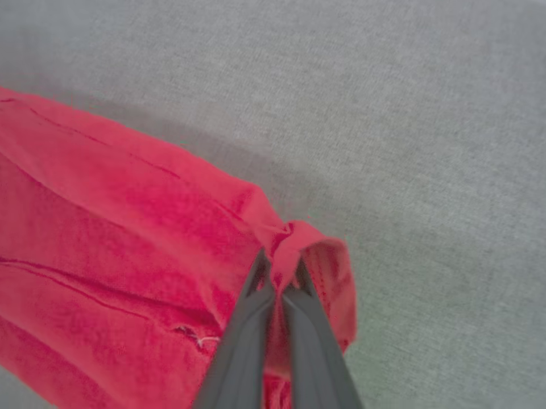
Between the surface at <435, 140> and the surface at <251, 49>, the lens is nearest to the surface at <435, 140>.
In the depth comparison of the surface at <165, 322> and the surface at <525, 23>, the closer one is the surface at <165, 322>.
The distance between the lens and the surface at <77, 209> is 19.0 cm.
The distance between the lens and the surface at <452, 112> is 18.6 cm.
Relative to the camera, the surface at <498, 190> sits at a depth of 17.2 cm.
The straight-line distance between the surface at <435, 140> and the surface at <452, 112> is 2.4 cm.
